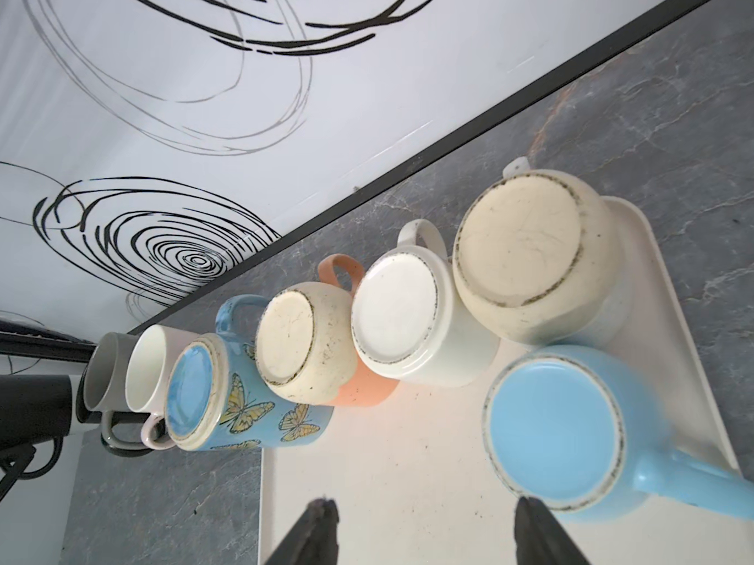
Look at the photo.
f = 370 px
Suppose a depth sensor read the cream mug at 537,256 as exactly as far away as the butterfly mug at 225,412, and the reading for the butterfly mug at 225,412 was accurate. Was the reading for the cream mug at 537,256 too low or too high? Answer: too high
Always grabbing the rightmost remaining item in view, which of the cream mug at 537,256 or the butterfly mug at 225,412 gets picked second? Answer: the butterfly mug
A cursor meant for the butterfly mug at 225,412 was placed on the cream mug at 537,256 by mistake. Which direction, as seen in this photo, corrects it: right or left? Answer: left
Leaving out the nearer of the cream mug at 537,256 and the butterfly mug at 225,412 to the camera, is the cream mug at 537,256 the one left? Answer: no
